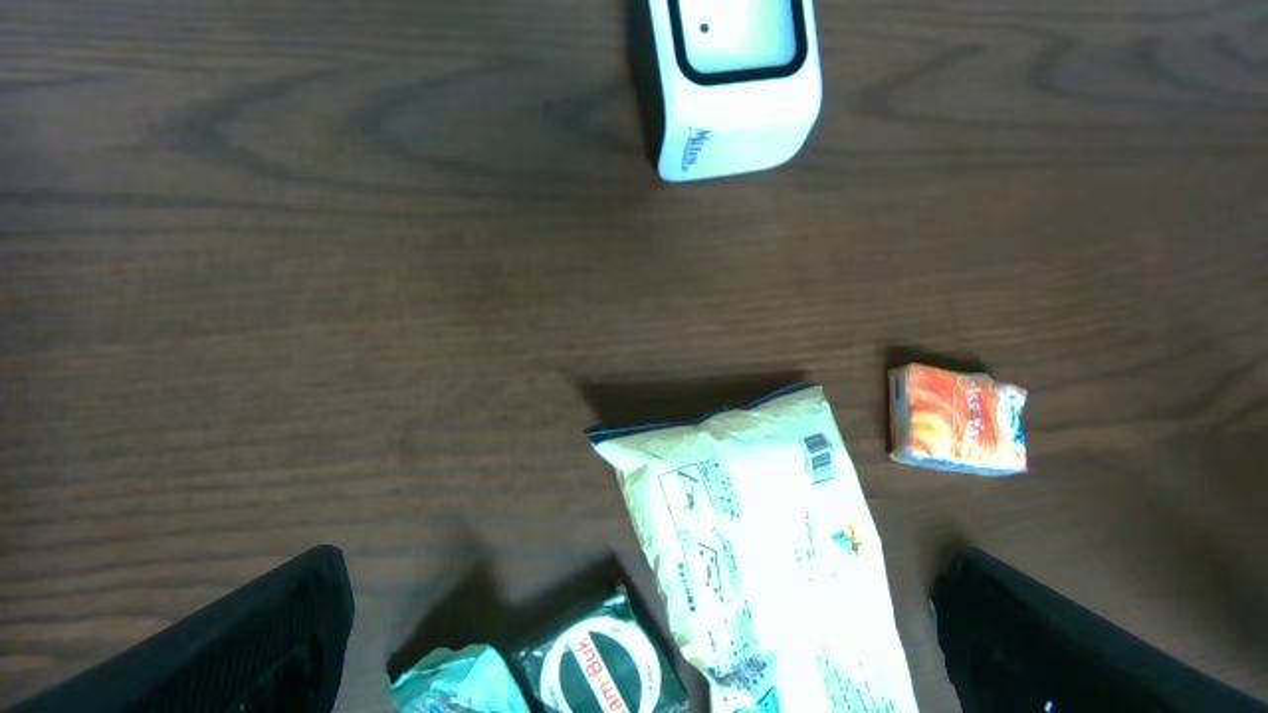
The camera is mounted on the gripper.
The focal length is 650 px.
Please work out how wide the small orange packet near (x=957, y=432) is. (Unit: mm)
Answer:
69
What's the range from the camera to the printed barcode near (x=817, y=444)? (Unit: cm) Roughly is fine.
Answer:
31
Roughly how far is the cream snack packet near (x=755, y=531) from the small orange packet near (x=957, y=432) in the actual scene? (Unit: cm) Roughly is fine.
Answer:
13
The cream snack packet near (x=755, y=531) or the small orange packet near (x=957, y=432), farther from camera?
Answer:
small orange packet
